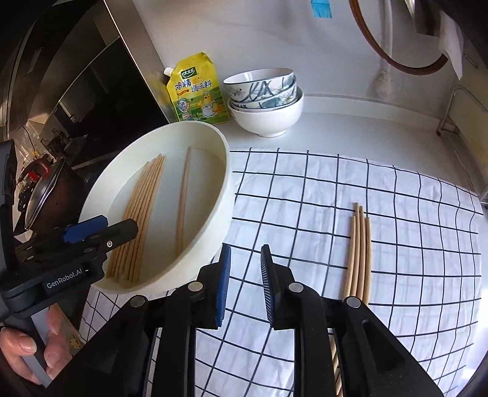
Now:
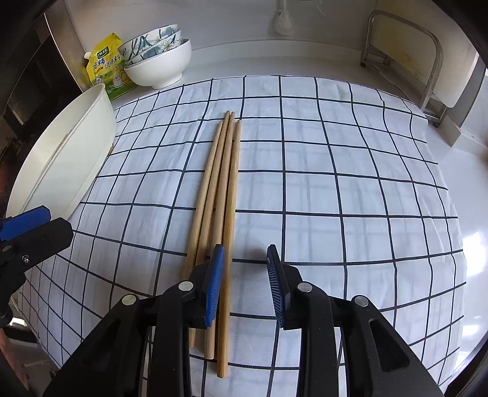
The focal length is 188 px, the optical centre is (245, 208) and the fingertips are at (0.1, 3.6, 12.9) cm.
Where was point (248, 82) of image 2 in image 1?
[371, 171]
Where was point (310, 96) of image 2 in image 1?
[414, 194]
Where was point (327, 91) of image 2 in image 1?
[426, 191]
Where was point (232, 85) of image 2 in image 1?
[358, 171]
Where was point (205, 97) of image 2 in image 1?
[332, 177]
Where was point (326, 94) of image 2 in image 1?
[425, 194]
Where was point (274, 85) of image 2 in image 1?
[391, 180]
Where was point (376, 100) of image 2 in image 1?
[455, 201]
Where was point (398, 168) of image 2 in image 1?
[456, 265]
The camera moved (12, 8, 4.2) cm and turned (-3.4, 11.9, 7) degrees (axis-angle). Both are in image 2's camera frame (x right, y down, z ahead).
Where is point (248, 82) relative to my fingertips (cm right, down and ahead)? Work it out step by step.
Match in image 1: (371, 171)
Lens distortion: too large to triangulate
Depth ~ 20.7 cm
Right of the camera ~ 0.4 cm
Down from the camera ~ -16.6 cm
Offset = (right, down, depth) - fingertips = (0.4, -16.6, 20.7) - (0.1, 3.6, 12.9) = (0.3, -20.2, 7.8) cm
Between the fingers? no
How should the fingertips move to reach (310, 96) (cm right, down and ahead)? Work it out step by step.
Match in image 1: (414, 194)
Lens distortion: too large to triangulate
Depth ~ 19.6 cm
Right of the camera ~ 8.2 cm
Down from the camera ~ -14.1 cm
Offset = (right, down, depth) - fingertips = (8.2, -14.1, 19.6) - (0.1, 3.6, 12.9) = (8.1, -17.7, 6.7) cm
Between the fingers? no
